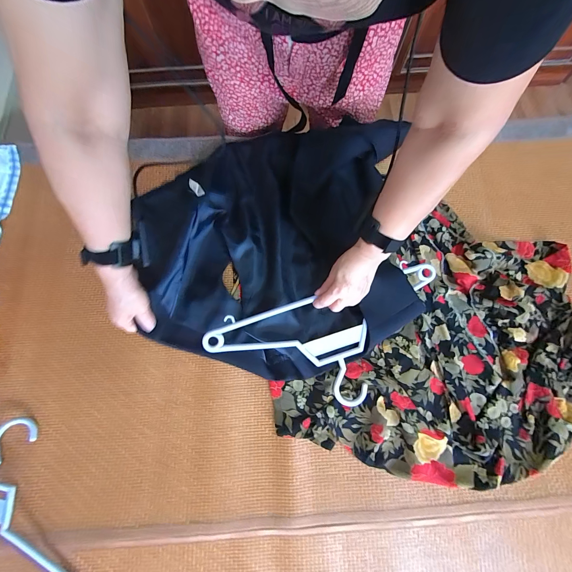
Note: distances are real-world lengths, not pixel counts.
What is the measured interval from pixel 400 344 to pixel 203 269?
40.0 cm

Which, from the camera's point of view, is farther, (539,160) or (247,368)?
(539,160)

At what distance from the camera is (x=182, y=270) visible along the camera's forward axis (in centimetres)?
48.9

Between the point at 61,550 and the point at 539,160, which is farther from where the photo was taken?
the point at 539,160

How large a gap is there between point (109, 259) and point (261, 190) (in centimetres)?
31.2

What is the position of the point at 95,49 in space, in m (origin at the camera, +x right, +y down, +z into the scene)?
(-0.164, -0.204, 0.224)

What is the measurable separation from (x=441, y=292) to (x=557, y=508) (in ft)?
1.23

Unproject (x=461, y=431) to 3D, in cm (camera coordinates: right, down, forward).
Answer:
(29.5, 24.5, 43.7)

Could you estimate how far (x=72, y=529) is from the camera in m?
0.40

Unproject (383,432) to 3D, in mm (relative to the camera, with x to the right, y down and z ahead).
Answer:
(163, 245, 435)

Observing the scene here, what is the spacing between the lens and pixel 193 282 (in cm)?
51.0

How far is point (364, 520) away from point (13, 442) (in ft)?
1.92

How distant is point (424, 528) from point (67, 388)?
2.105ft

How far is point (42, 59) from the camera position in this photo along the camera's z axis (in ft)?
0.72

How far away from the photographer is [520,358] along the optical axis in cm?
46.7

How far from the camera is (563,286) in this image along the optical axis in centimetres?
48.6

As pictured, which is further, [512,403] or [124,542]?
[512,403]

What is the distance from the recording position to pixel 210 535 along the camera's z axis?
1.327ft

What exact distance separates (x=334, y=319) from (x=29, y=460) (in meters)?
0.56

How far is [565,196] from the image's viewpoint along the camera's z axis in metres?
0.56

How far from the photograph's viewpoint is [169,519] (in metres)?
0.41
